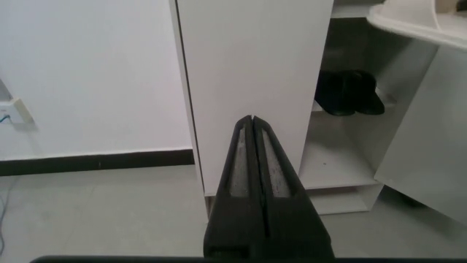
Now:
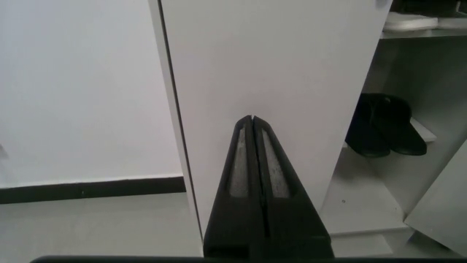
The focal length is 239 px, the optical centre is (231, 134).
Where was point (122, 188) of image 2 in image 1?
[134, 159]
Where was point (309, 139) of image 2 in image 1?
[287, 97]
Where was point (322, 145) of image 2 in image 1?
[297, 101]
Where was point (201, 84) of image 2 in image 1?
[205, 50]
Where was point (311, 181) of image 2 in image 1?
[291, 134]
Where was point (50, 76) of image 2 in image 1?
[78, 58]
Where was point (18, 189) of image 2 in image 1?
[45, 161]
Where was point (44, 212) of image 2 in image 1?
[67, 181]
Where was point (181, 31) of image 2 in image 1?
[191, 10]
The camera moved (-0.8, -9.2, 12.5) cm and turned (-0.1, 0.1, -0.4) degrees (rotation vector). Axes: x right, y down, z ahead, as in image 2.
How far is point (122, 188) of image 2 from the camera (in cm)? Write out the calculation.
Match in image 1: (134, 159)
Lens distortion: small
Corrected for the turn = (134, 159) rotated by (0.1, -0.1, 0.4) degrees = (133, 158)
Disparity in y = 158 − 188 = -30 px
Pixels from centre = 158 − 134 = 24 px
Depth = (focal length × move down − pixels from centre × move ahead) ÷ disparity = (239 × (-9.2) − 24 × 12.5) ÷ (-30) = (-2198.8 − 300) ÷ (-30) = -2498.8 ÷ (-30) = 83.3 cm
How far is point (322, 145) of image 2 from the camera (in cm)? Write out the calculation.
Match in image 1: (297, 101)
Lens distortion: small
Corrected for the turn = (297, 101) rotated by (0.1, -0.1, 0.4) degrees = (297, 101)
Disparity in y = 101 − 145 = -44 px
Pixels from centre = 101 − 134 = -33 px
Depth = (focal length × move down − pixels from centre × move ahead) ÷ disparity = (239 × (-9.2) − (-33) × 12.5) ÷ (-44) = (-2198.8 − (-412.5)) ÷ (-44) = -1786.3 ÷ (-44) = 40.6 cm
